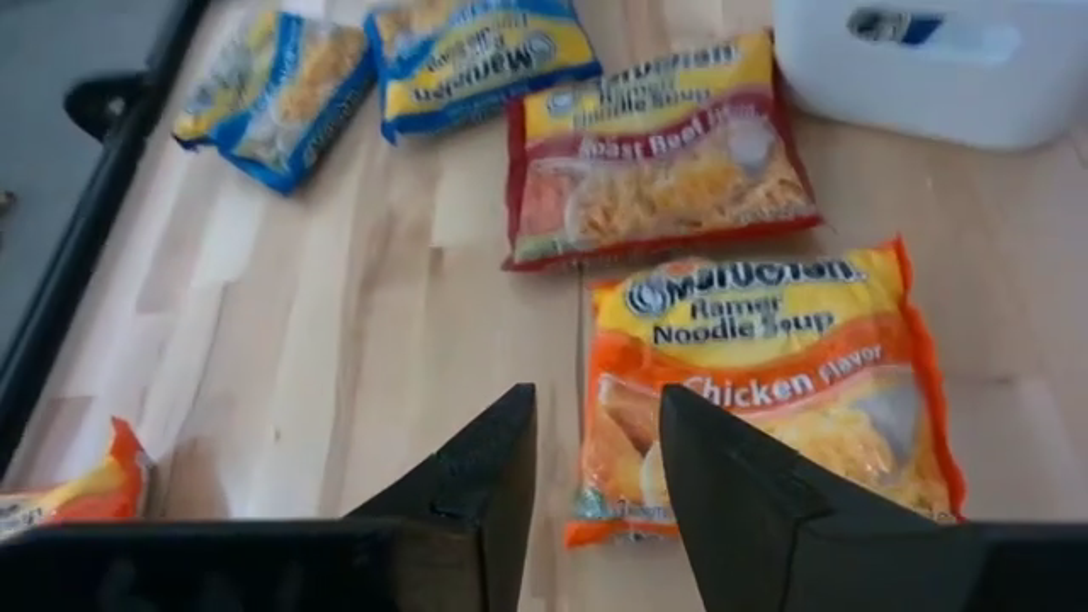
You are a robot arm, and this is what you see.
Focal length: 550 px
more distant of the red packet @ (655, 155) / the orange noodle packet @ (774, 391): the red packet
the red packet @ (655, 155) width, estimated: 5.4 inches
